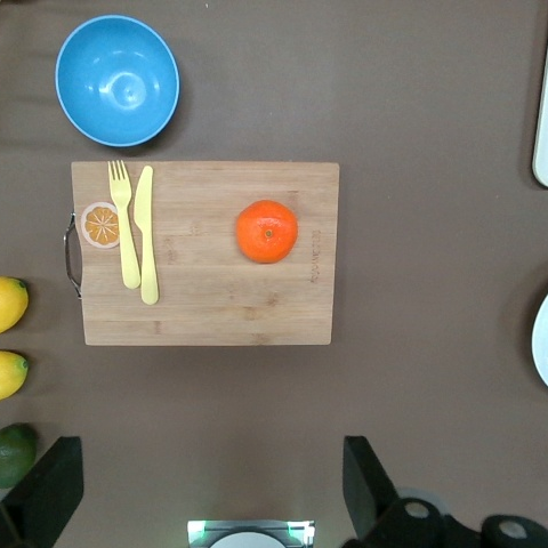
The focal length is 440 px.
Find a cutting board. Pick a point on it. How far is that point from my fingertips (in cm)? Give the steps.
Where the fingertips would meet: at (214, 446), depth ≈ 16.4 cm
Cutting board: at (222, 299), depth ≈ 57.9 cm
Ahead = object depth − fingertip depth = 57.9 − 16.4 = 41.5 cm
Right of the fingertips ≈ -1.6 cm
Down from the fingertips ≈ -3.5 cm
Distance = √(ahead² + right² + down²) = √(41.5² + (-1.6)² + (-3.5)²) = 41.7 cm
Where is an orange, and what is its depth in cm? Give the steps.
Position in the image: (267, 223)
Edges: (266, 200), (266, 263)
Size in the image = 263 − 200 = 63 px
True size ≈ 7.3 cm
Distance from the camera = focal length × true size / size in the image = 440 × 7.3 / 63 = 51.0 cm
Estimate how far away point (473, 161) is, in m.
0.562
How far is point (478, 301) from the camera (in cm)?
60.4
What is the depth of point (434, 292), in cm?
59.9
